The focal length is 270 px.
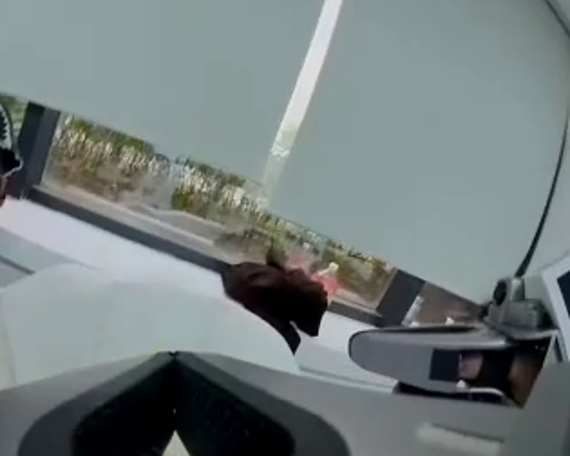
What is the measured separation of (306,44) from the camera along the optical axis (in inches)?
32.68

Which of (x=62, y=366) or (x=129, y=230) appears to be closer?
(x=62, y=366)

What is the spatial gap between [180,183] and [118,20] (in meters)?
0.62

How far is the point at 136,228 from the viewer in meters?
0.88

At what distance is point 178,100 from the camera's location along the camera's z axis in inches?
29.21

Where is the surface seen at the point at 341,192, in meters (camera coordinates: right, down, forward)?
(0.191, -0.117, 0.969)

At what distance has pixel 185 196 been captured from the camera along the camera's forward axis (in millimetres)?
987

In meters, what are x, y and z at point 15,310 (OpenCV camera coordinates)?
(-0.506, 0.179, 0.345)

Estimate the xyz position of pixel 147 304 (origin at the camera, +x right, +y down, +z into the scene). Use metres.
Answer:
(-0.287, 0.174, 0.528)

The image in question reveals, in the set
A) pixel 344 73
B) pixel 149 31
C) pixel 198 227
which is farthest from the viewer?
pixel 198 227

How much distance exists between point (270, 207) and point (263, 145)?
197 millimetres

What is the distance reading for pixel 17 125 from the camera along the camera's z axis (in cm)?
60.5

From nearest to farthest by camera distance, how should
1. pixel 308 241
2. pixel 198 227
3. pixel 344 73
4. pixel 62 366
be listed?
pixel 62 366 → pixel 344 73 → pixel 198 227 → pixel 308 241

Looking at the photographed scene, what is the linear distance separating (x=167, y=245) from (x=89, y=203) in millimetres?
354

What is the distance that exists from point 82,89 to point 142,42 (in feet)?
0.81

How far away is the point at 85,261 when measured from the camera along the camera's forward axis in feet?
1.95

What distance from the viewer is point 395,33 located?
3.034 ft

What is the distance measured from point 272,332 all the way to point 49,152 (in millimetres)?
1022

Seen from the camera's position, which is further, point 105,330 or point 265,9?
point 265,9

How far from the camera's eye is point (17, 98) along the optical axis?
0.56 metres

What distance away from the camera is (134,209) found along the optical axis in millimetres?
939

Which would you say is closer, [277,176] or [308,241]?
[277,176]

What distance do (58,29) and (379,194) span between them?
124.6 centimetres
